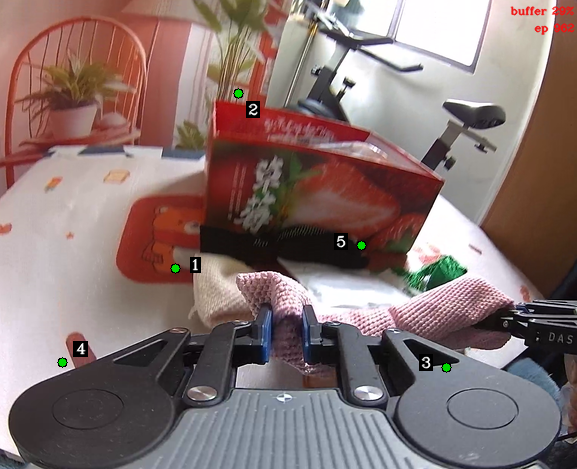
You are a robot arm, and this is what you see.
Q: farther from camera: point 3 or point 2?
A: Point 2, by depth.
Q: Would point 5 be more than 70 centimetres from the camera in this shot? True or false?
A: false
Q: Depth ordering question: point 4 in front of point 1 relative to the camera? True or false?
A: true
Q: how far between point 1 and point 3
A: They're about 26.9 centimetres apart.
